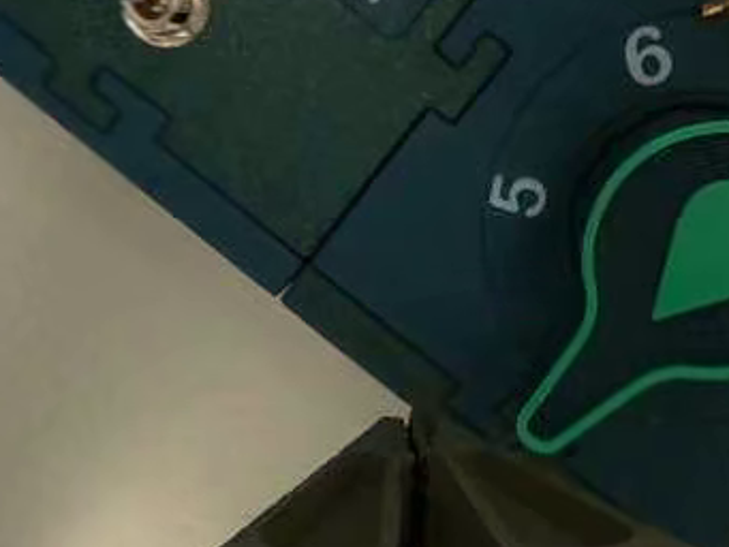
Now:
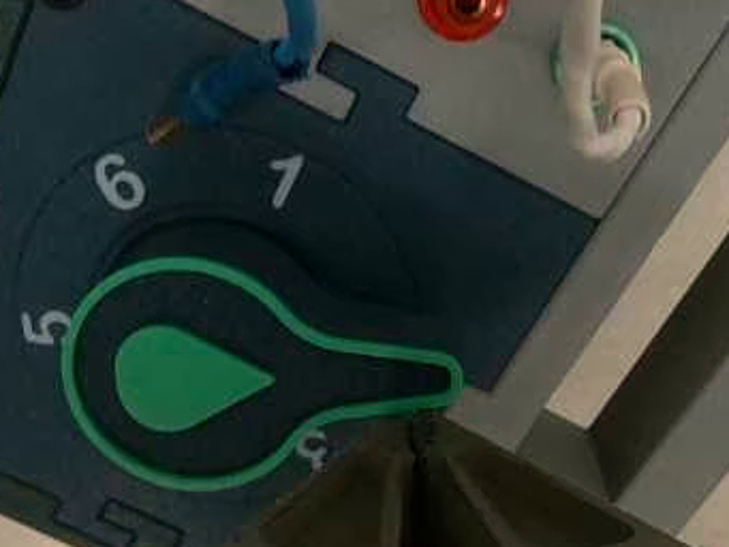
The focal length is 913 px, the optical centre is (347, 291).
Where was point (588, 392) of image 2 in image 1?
out of view
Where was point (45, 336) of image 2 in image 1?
[512, 203]
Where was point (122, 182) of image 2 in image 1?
[651, 57]
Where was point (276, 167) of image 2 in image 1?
out of view
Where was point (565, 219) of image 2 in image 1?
out of view
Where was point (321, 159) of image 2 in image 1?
out of view
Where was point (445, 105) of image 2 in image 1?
out of view
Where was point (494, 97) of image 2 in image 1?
out of view
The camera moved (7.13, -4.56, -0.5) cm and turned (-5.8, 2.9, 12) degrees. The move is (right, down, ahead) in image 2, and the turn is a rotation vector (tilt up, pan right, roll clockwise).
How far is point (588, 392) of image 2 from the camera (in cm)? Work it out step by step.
Same point in image 1: out of view, so can't triangulate
Depth: about 26.0 cm
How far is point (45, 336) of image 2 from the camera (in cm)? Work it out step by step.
Same point in image 1: (512, 203)
Lens distortion: small
Corrected for the turn = (512, 203) rotated by (5.8, -2.9, -12) degrees = (436, 82)
Disparity in x = 436 - 45 = 391 px
Pixels from centre = 436 - 347 = 89 px
Depth = (focal length * move right - pixels from centre * move ahead) / disparity = (913 * 7.13 - 89 * (-0.5)) / 391 = (6509.69 - (-44.5)) / 391 = 6554.19 / 391 = 16.8 cm
